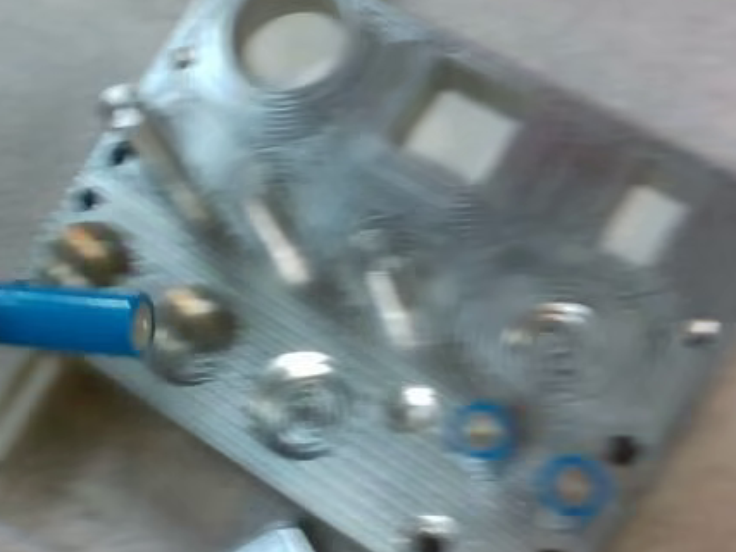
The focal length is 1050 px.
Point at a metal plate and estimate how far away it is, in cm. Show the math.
Location: (454, 342)
Endpoints: (257, 475), (518, 69)
Size in pixels = √((518 - 257)² + (475 - 69)²) = 483 px
Actual size ≈ 18.0 cm
Depth = focal length × actual size / size in pixels = 1050 × 18.0 / 483 = 39.1 cm
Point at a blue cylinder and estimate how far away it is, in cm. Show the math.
Location: (74, 321)
Endpoints: (34, 347), (39, 285)
Size in pixels = √((39 - 34)² + (347 - 285)²) = 62 px
Actual size ≈ 1.7 cm
Depth = focal length × actual size / size in pixels = 1050 × 1.7 / 62 = 28.8 cm
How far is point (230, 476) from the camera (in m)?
0.444
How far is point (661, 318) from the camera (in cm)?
36.0
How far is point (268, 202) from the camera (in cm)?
39.0
